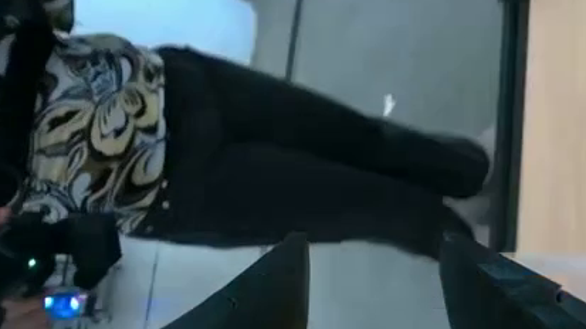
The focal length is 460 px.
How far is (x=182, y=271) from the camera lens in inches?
117.46

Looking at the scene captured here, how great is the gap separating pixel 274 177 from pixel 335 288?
1.042 metres

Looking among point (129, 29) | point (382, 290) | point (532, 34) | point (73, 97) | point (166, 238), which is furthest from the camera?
point (129, 29)

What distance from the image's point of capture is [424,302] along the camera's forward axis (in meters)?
1.364

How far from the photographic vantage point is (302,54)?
227.8cm

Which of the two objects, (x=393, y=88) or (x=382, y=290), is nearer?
(x=382, y=290)

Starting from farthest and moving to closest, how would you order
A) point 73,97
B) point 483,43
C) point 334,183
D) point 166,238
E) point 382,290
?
point 382,290
point 483,43
point 334,183
point 166,238
point 73,97

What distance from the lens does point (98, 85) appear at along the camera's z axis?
0.669 m

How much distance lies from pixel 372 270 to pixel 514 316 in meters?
1.571

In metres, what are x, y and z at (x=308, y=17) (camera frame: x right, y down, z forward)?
(0.085, -0.731, 2.310)

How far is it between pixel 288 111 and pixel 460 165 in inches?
19.83

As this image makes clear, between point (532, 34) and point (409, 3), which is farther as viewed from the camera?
point (409, 3)

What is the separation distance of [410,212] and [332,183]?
22.5cm

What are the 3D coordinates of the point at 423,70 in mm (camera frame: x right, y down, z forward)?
(449, -322, 1545)

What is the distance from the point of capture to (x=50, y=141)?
0.633 metres

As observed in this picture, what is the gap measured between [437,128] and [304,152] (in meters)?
0.716

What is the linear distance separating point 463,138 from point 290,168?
0.568 m

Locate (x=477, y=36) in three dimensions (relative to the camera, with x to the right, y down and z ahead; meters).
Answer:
(0.567, -0.394, 1.369)

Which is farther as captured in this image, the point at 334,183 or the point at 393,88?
the point at 393,88

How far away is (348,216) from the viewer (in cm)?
90.4

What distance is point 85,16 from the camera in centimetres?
237.2

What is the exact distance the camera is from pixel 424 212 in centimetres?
101.7

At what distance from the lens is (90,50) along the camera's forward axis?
2.236ft
